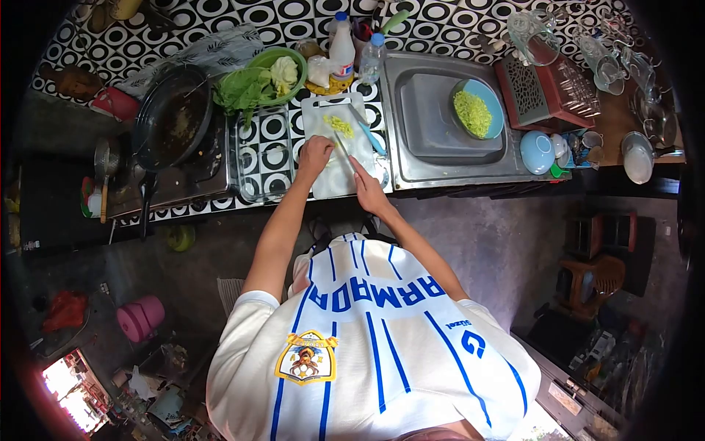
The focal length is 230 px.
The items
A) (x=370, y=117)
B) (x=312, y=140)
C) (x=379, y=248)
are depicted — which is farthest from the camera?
(x=370, y=117)

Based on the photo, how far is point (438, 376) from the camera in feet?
0.57

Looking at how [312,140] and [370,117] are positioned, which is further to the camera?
[370,117]

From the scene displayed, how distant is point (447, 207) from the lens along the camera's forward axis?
155.0 centimetres

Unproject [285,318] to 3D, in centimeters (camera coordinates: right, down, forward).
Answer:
(-8.5, 13.5, 26.0)

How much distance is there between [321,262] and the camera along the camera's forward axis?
0.47 m

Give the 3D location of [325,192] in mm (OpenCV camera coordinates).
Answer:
(-77, -65, 676)

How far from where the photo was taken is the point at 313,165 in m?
0.58

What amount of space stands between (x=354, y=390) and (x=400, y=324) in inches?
4.80

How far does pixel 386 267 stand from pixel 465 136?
51.3 centimetres

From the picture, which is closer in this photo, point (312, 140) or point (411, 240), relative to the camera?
point (411, 240)

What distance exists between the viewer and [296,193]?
0.51 meters

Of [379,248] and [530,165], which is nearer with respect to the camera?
[379,248]

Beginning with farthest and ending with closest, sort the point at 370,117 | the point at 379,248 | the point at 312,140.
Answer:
1. the point at 370,117
2. the point at 312,140
3. the point at 379,248

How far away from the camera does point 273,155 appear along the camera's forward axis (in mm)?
653

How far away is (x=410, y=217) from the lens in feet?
5.26

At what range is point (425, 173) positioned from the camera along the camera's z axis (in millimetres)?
700

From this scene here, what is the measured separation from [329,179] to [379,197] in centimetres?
18.8

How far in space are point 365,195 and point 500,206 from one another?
5.148 ft

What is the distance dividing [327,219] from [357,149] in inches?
34.02

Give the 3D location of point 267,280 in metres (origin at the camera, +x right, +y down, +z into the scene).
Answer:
(-0.133, 0.106, 0.333)

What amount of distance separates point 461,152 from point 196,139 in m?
0.79

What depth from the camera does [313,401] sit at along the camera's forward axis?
0.493 feet
